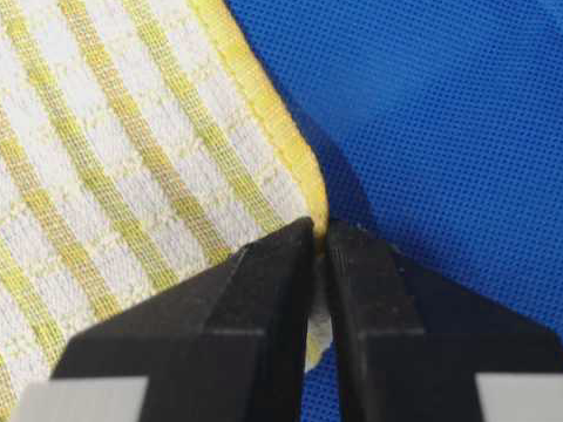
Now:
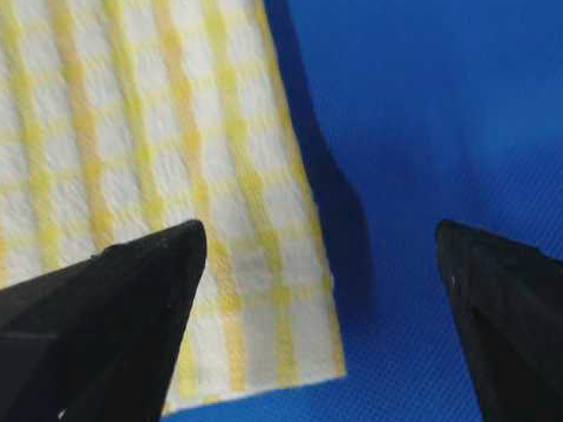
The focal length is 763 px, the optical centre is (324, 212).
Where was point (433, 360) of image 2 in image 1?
out of view
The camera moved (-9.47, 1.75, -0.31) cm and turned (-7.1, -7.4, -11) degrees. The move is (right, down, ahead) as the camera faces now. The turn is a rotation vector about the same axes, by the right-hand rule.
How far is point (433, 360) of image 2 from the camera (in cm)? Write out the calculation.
Same point in image 1: out of view, so can't triangulate
Depth ≈ 18.7 cm
